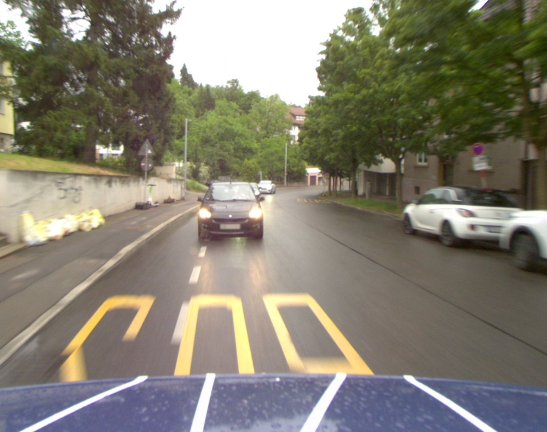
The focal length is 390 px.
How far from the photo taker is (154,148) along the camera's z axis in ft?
64.8

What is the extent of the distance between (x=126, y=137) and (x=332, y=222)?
438 inches

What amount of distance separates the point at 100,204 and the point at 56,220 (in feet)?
11.2

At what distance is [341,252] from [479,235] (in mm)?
3062

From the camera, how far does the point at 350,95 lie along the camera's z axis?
694 inches

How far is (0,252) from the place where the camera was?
6770mm

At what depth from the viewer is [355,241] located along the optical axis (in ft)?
34.6

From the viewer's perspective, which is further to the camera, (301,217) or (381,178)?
(381,178)

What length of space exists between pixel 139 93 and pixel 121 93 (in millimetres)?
2651

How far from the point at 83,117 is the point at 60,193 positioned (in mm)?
10025

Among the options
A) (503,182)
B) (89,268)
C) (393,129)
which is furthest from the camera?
(393,129)

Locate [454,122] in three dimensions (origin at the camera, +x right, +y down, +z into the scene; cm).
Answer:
(572, -311, 1352)

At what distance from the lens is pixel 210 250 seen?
8.88 metres

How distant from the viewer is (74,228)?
9.52m

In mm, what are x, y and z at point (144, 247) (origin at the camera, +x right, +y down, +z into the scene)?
(-3219, 771, 9161)

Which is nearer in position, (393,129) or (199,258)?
(199,258)

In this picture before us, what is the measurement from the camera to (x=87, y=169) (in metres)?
16.8

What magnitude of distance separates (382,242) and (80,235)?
7953mm

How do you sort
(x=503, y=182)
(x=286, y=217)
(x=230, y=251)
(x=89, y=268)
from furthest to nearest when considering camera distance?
1. (x=503, y=182)
2. (x=286, y=217)
3. (x=230, y=251)
4. (x=89, y=268)

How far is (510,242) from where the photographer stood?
784cm

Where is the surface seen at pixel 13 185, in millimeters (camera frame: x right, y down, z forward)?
(-5324, -609, 7076)

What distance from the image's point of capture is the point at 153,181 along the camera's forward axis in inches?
792

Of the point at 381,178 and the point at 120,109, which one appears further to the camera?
the point at 381,178
